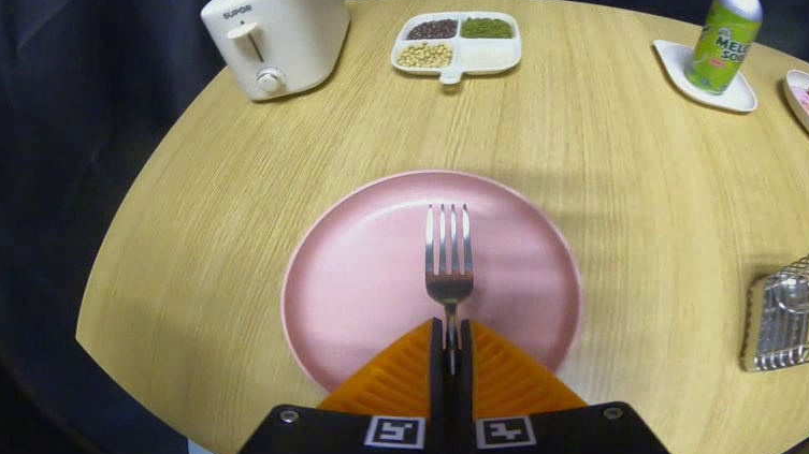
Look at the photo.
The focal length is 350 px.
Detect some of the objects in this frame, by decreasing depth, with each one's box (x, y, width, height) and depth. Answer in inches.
- white divided tray: [391, 11, 131, 74]; 15.4 in
- white oval dish: [653, 40, 104, 73]; 13.1 in
- pink plate: [281, 171, 300, 220]; 9.5 in

